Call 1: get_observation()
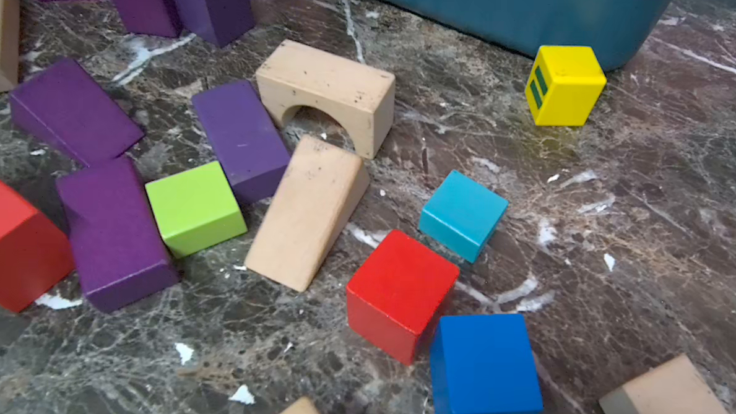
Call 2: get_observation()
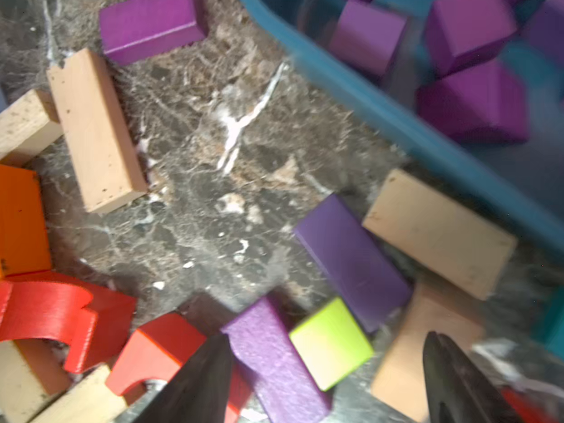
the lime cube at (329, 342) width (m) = 0.031
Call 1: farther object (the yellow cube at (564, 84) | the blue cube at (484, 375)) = yellow cube
